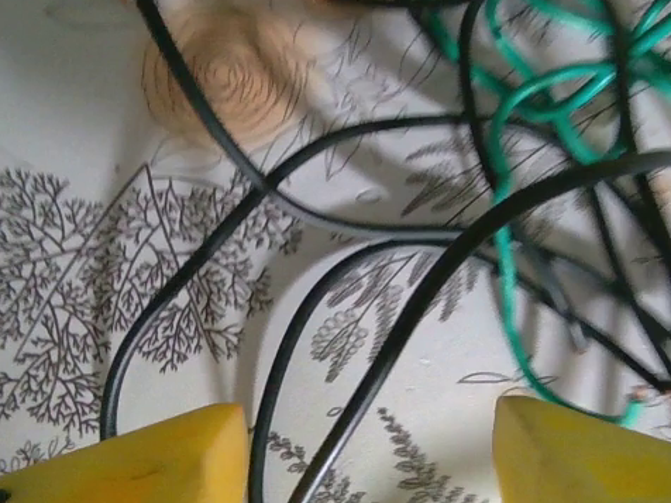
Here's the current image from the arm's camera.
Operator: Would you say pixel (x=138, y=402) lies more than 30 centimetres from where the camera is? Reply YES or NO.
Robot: NO
